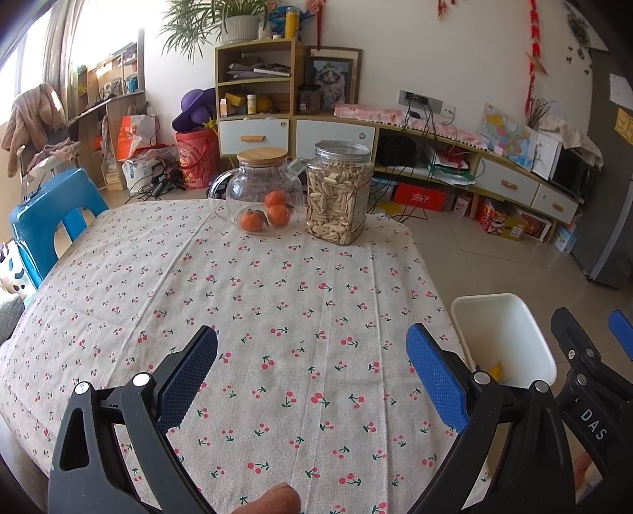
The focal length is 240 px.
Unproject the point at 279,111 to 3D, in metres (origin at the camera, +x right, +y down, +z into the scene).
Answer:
(-0.166, -0.771, 1.073)

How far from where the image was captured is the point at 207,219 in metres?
0.431

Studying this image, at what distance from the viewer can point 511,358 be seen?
36.9cm

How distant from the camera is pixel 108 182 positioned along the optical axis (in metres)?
1.331

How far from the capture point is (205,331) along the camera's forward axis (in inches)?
3.63

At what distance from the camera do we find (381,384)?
220 millimetres

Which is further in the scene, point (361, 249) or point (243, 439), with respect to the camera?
point (361, 249)

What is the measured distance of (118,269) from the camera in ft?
1.034

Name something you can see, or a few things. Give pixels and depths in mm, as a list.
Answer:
- tablecloth (300,300): 304 mm

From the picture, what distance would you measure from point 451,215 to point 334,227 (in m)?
1.111

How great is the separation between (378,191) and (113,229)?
3.772 ft

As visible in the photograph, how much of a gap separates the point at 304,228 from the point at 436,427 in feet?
1.173

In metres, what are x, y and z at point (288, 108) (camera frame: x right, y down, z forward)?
(-0.123, -0.811, 1.105)

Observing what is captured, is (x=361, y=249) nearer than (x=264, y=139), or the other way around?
(x=361, y=249)

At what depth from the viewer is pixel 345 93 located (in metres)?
1.081

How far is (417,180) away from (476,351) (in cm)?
93.8

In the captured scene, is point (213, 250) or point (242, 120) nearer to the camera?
point (213, 250)

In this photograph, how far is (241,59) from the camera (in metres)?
0.966
